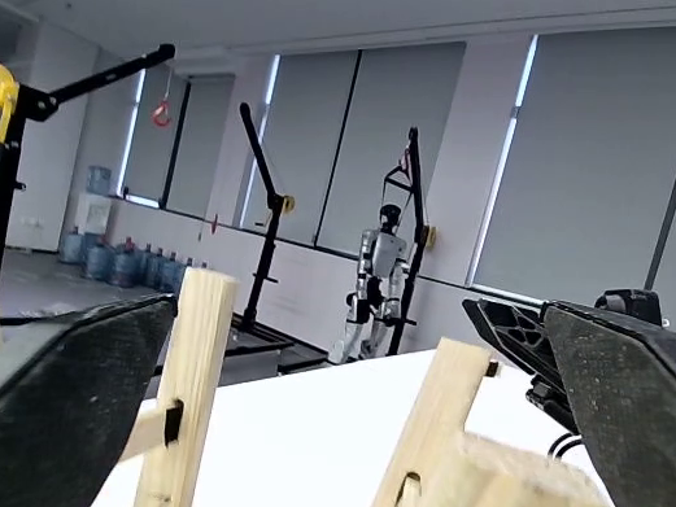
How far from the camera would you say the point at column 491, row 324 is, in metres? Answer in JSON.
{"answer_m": 0.223}
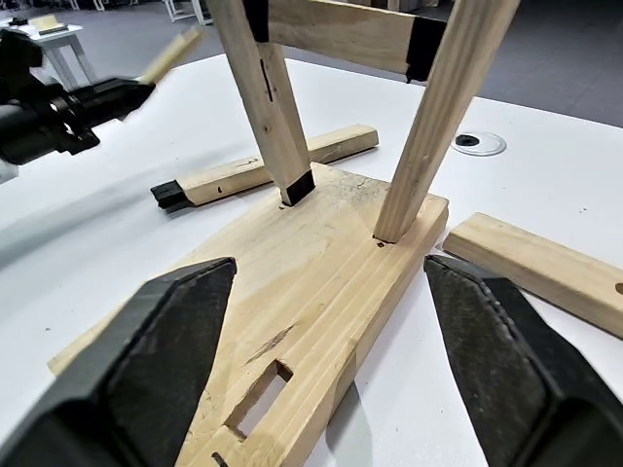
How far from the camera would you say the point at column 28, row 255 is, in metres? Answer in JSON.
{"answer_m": 0.275}
